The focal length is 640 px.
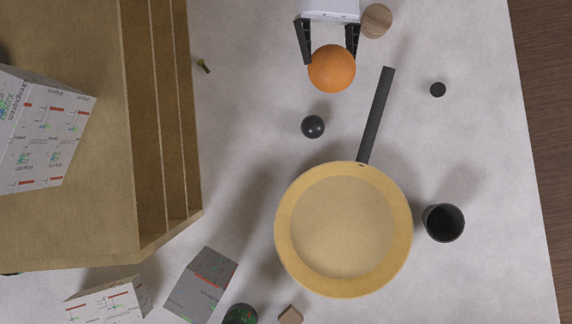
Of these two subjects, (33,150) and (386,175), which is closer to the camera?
(33,150)

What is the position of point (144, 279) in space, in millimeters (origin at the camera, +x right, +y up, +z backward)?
(-252, -210, -1142)

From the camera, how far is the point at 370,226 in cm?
113.2

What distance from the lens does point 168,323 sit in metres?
1.147

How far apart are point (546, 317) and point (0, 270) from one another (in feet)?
2.976

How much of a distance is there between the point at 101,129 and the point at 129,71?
0.170 m

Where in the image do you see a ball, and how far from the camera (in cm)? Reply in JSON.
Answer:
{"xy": [312, 126], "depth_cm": 109.0}

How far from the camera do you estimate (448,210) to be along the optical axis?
110.5 centimetres

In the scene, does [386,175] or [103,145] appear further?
[386,175]

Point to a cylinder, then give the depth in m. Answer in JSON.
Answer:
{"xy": [375, 20], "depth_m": 1.073}

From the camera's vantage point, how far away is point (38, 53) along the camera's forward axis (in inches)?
26.47

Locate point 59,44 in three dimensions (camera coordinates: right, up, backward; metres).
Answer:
(-0.234, 0.121, -0.672)

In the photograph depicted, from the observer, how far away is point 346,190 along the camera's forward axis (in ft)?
3.710

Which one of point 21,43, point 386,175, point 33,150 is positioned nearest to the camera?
point 33,150

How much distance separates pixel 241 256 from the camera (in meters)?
1.142

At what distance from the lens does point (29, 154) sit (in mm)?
563

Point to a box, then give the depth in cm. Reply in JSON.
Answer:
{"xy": [8, 127], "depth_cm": 51.4}

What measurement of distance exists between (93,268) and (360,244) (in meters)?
0.476

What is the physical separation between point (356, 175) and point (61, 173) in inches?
22.93

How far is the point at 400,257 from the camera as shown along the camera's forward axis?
3.613ft
